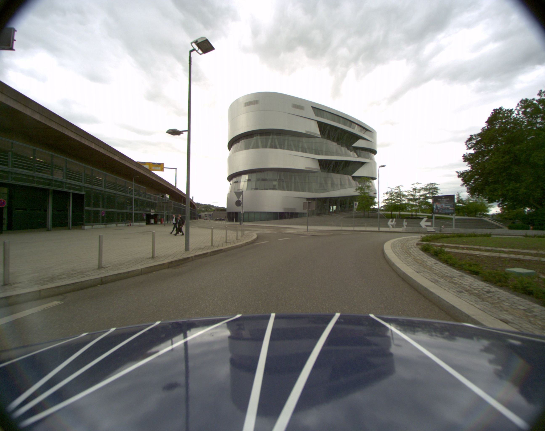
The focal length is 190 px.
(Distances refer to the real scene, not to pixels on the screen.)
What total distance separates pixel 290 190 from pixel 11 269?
67.1 meters

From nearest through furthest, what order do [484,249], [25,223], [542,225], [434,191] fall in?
[484,249]
[25,223]
[542,225]
[434,191]

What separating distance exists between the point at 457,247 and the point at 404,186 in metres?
56.1

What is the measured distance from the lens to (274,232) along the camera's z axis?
73.8 ft

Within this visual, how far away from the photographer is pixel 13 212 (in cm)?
1996

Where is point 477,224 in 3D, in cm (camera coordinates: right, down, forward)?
(4732, 168, 4448)

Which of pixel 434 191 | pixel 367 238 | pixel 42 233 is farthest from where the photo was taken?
pixel 434 191

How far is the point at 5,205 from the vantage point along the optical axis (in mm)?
14749

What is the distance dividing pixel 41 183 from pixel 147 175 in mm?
25663

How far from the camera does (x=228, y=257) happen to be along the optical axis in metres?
8.14

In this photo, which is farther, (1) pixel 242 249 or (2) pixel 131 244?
(2) pixel 131 244

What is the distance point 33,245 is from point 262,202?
5919 centimetres

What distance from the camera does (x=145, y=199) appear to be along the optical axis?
36769mm

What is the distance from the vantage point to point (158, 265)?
611 cm

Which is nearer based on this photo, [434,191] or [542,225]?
[542,225]

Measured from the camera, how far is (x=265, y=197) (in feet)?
225

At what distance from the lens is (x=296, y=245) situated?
1057 cm

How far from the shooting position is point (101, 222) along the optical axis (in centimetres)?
2585

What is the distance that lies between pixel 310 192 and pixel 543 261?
226 ft

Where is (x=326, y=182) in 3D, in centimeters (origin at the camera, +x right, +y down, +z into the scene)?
(2141, -1448, 7825)

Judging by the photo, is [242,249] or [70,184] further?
[70,184]

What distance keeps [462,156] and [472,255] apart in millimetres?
46652

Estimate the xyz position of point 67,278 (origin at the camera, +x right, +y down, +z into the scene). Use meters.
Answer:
(-5.22, 1.53, 4.84)
